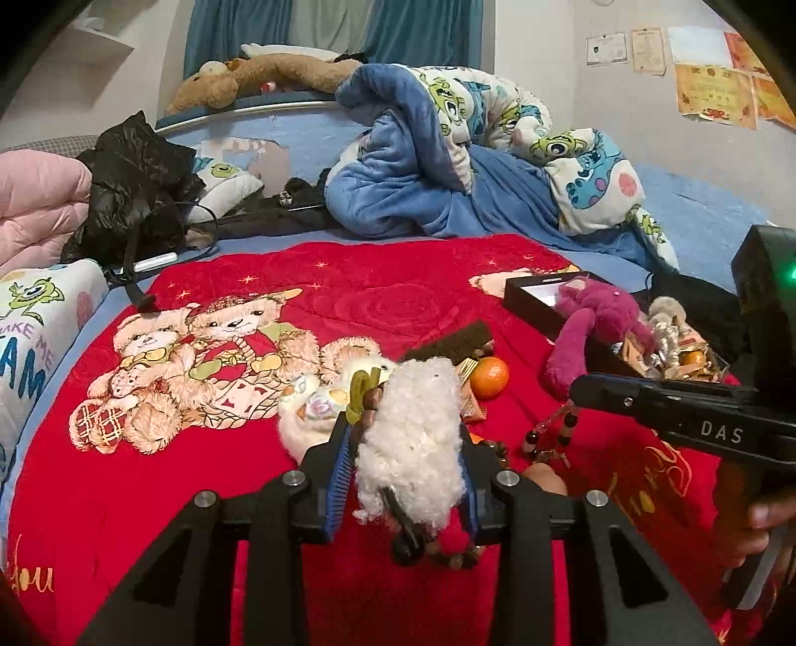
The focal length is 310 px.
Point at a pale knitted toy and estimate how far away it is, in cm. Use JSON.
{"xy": [407, 454], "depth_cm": 7.9}
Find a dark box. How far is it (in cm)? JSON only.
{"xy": [601, 360], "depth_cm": 27.5}
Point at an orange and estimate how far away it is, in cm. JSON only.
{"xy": [490, 375], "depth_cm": 25.4}
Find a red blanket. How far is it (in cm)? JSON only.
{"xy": [424, 294], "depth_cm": 44.6}
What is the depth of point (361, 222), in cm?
70.3
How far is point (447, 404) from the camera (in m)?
0.098
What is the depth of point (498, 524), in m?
0.063
